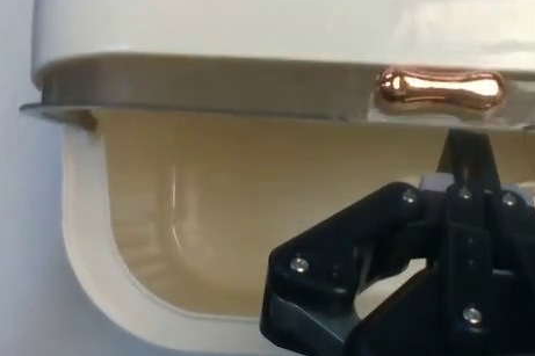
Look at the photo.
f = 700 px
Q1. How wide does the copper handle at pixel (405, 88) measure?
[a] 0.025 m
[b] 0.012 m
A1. [b] 0.012 m

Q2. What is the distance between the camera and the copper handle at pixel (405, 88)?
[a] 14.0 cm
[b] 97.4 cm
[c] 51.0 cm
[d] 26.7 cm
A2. [d] 26.7 cm

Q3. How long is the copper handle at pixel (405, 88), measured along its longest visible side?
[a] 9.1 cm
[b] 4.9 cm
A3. [b] 4.9 cm

